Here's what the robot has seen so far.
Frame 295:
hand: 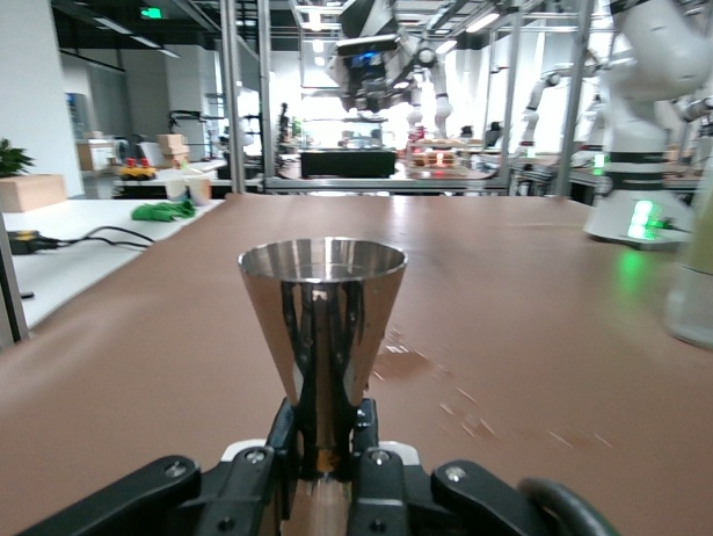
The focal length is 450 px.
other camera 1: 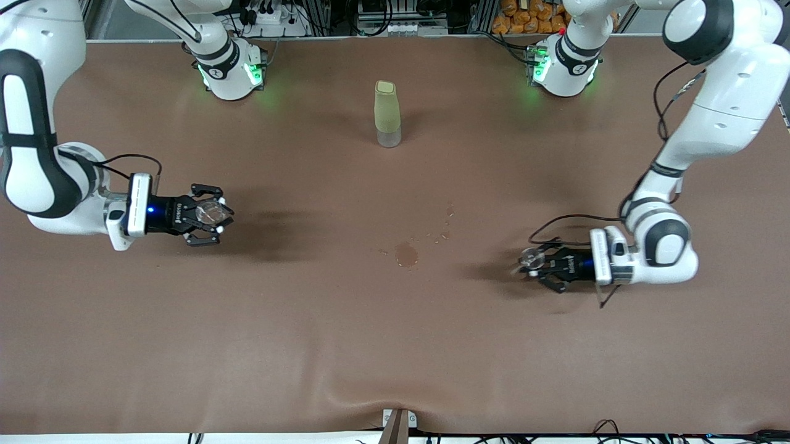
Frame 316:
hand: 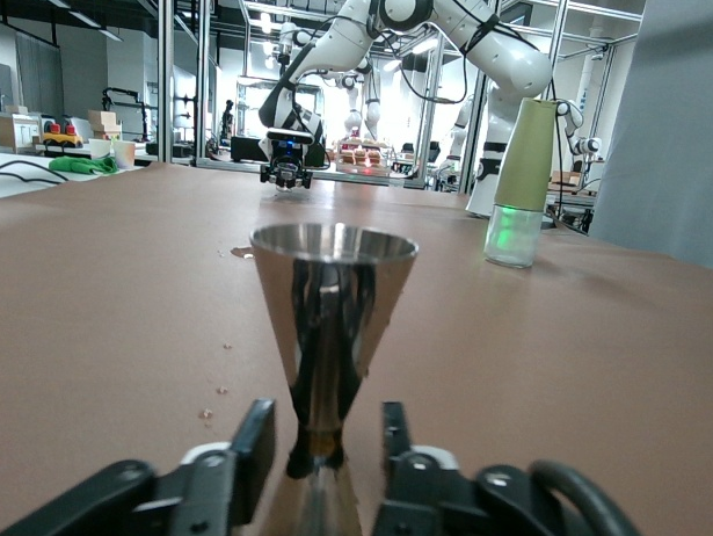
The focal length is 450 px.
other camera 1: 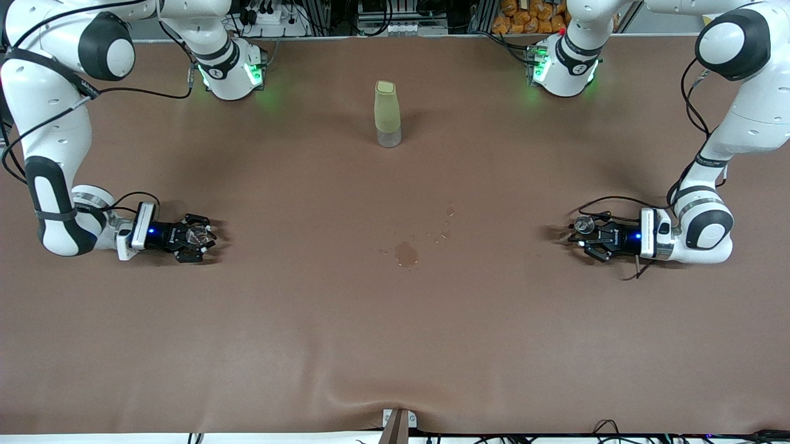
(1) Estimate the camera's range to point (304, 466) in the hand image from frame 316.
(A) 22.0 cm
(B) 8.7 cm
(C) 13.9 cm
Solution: (C) 13.9 cm
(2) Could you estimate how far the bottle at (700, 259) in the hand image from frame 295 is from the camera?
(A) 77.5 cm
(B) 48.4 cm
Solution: (B) 48.4 cm
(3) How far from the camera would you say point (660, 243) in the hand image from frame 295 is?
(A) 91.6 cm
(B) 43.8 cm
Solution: (A) 91.6 cm
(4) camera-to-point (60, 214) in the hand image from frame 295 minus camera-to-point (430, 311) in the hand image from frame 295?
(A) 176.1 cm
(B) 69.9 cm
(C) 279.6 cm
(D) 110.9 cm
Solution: (B) 69.9 cm
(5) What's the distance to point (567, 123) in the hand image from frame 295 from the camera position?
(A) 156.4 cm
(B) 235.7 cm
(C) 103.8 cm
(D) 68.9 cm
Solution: (A) 156.4 cm
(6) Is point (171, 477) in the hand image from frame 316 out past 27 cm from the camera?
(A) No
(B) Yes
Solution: (A) No
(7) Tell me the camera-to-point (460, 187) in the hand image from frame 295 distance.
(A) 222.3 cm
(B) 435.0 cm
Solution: (A) 222.3 cm
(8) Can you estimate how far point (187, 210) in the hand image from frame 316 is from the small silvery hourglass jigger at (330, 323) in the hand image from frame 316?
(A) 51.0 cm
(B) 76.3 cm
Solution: (B) 76.3 cm
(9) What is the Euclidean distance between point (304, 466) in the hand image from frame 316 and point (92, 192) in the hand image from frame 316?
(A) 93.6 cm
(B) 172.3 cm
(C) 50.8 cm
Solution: (A) 93.6 cm
